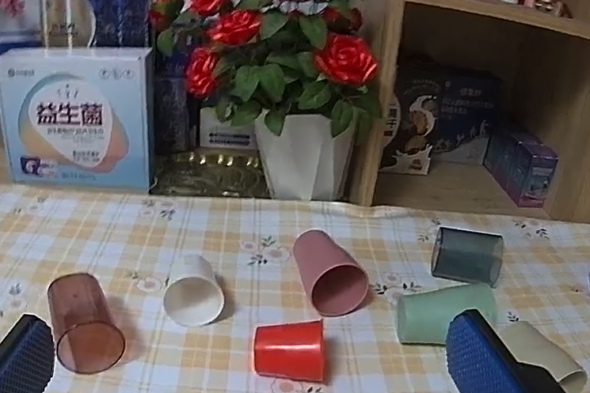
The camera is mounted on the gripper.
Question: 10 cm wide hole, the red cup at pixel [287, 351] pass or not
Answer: Yes

